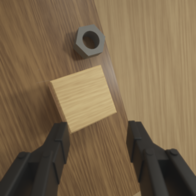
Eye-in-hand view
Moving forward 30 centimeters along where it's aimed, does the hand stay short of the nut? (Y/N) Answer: N
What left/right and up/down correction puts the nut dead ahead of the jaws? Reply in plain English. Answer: To center the nut on the tool axis, the gripper moves 0.5 centimeters left and 6.7 centimeters up.
